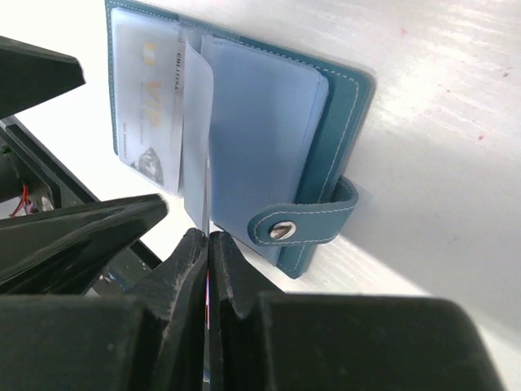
> Would nudging the camera rightward bring the thin silvery credit card near (146, 37) closer to the middle of the view?
No.
> Should the camera swing right or left to bring the thin silvery credit card near (146, 37) toward the centre of the view?
Left.
